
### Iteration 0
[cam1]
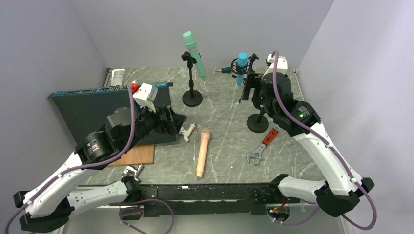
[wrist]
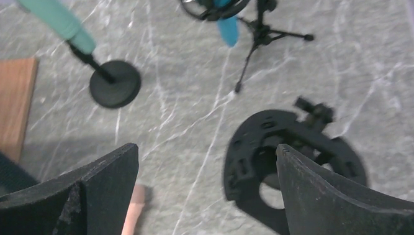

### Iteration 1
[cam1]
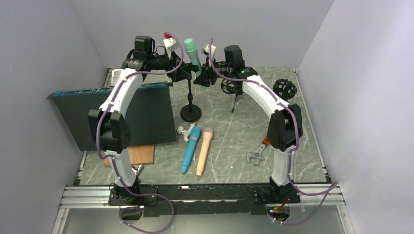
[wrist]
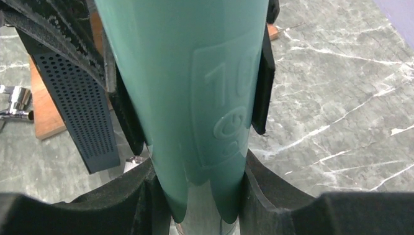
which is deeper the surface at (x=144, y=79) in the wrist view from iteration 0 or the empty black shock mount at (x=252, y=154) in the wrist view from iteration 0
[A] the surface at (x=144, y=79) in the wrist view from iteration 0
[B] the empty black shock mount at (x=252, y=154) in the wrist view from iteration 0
[A] the surface at (x=144, y=79) in the wrist view from iteration 0
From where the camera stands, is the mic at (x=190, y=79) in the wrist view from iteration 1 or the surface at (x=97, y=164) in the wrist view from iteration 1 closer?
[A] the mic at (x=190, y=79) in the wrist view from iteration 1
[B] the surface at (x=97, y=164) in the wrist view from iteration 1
[A] the mic at (x=190, y=79) in the wrist view from iteration 1
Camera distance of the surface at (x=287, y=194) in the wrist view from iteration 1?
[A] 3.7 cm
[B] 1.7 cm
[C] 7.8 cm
[C] 7.8 cm
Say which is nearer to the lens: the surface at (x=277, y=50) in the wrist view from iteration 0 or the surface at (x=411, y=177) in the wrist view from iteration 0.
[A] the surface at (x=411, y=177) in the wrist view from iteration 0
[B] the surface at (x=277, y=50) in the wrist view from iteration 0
[A] the surface at (x=411, y=177) in the wrist view from iteration 0
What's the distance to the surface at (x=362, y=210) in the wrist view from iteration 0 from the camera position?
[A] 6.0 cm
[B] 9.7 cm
[A] 6.0 cm
